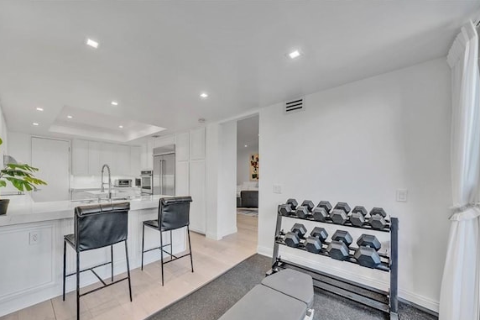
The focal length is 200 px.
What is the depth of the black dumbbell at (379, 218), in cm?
196.6
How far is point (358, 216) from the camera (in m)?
2.047
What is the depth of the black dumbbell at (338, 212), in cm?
214.3
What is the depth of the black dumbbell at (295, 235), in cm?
236.3
